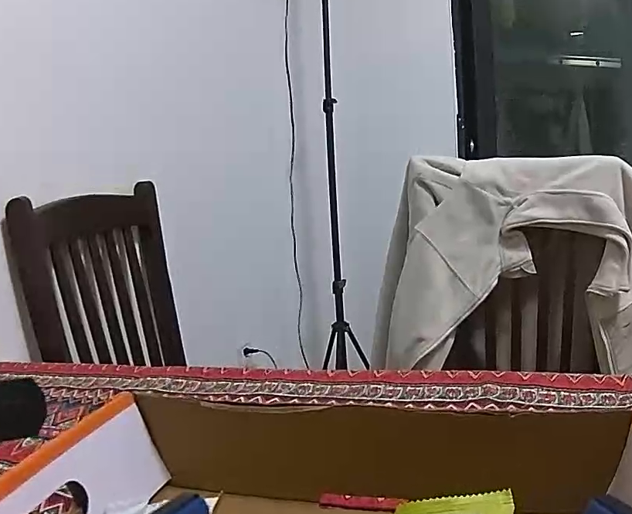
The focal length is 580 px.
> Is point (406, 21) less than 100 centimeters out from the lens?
No.
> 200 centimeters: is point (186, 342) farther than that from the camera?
No.
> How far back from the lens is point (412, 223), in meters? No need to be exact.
1.09 meters.
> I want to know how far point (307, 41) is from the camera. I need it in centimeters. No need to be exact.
172 centimeters.
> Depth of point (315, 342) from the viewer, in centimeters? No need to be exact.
186 centimeters.
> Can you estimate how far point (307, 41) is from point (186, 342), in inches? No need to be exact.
39 inches.
